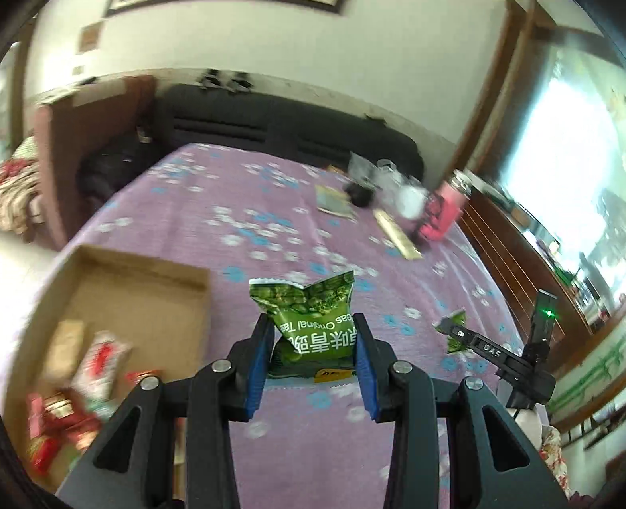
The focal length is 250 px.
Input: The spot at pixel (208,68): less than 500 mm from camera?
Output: no
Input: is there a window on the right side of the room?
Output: yes, there's a bright window on the right.
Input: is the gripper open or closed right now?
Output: partly closed, around a packet
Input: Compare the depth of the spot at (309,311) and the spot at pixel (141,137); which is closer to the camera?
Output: the spot at (309,311)
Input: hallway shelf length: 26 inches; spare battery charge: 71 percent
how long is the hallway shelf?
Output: 26 inches
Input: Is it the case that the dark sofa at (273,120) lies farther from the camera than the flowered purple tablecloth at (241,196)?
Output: yes
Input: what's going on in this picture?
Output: a black gripper is holding a green snack packet over a table with a purple flowered cloth, with an open cardboard box of packets on the left and a dark sofa behind.
